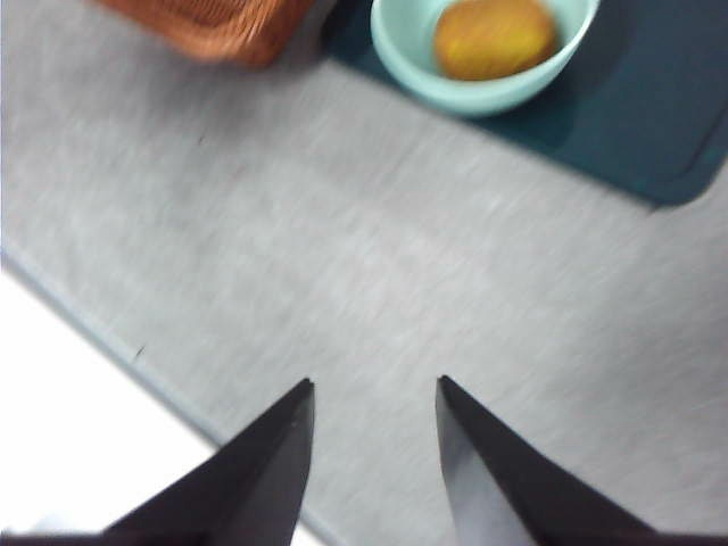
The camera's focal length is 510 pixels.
| the point at (x=307, y=132) distance to camera | 13.9 inches |
| nearer to lens (the point at (x=305, y=116) / the golden fruit seen at (x=494, y=40)) | The golden fruit seen at (x=494, y=40) |
| the point at (x=562, y=131) camera depth | 12.0 inches |
| lens-to-point at (x=99, y=187) distance | 15.1 inches |
| range the point at (x=305, y=116) to the golden fruit seen at (x=494, y=40) | 5.4 inches |
| the point at (x=590, y=267) camera depth | 11.2 inches |
| line length the point at (x=590, y=267) to the point at (x=441, y=42) | 6.1 inches |
| range to the point at (x=441, y=42) | 11.7 inches |
